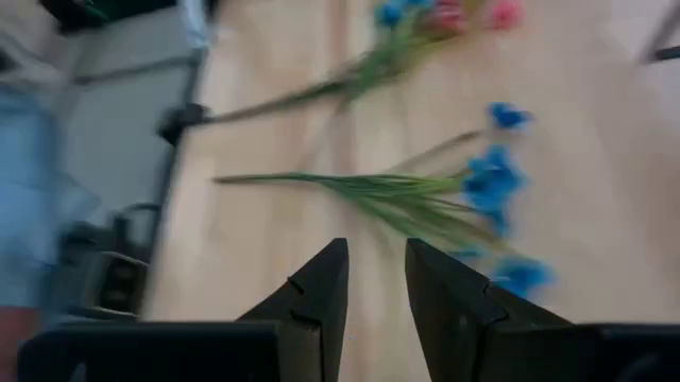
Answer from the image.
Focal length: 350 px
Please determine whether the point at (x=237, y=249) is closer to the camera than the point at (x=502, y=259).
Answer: No
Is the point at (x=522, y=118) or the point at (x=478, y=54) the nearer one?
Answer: The point at (x=522, y=118) is closest.
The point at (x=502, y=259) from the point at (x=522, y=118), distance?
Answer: roughly 11.1 centimeters
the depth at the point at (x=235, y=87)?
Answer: The camera is 38.3 centimeters from the point at (x=235, y=87).
